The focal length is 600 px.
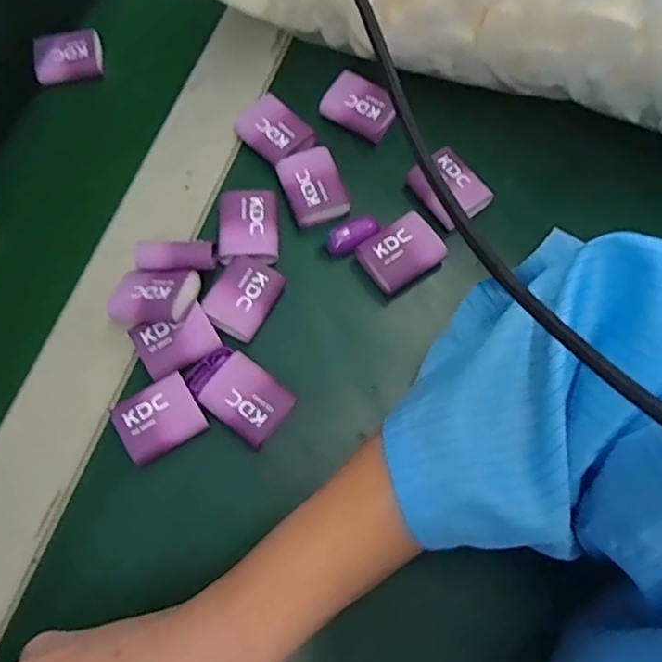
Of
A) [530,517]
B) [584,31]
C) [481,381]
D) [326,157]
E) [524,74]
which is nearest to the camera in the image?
[530,517]

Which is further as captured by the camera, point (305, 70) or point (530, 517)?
point (305, 70)

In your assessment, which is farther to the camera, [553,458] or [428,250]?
[428,250]

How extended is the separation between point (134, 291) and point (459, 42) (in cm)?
22.0

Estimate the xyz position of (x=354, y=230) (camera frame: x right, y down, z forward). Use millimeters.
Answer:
(14, -60, 359)

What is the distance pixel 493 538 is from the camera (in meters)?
0.238

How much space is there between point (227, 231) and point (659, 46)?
231 mm

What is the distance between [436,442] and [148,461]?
0.146 meters

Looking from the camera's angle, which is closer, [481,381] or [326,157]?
[481,381]

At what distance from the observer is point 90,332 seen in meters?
0.342

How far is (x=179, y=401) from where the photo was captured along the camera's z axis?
1.025 ft

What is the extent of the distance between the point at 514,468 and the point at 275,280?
0.545 feet

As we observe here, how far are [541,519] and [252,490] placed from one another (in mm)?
147

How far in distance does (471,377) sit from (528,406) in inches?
1.13

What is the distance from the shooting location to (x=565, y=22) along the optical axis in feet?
0.953

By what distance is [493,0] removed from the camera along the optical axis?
0.296m

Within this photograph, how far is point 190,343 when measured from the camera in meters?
0.324

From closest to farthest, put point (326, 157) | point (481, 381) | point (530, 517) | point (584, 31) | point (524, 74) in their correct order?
1. point (530, 517)
2. point (481, 381)
3. point (584, 31)
4. point (524, 74)
5. point (326, 157)

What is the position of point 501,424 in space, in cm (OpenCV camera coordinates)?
(6.8, 3.7, 24.8)

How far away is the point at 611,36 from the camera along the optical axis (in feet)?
0.951

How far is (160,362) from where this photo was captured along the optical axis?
0.319 m

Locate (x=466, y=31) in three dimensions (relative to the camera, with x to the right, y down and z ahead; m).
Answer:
(0.070, -0.156, 0.319)

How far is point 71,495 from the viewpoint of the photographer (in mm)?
307
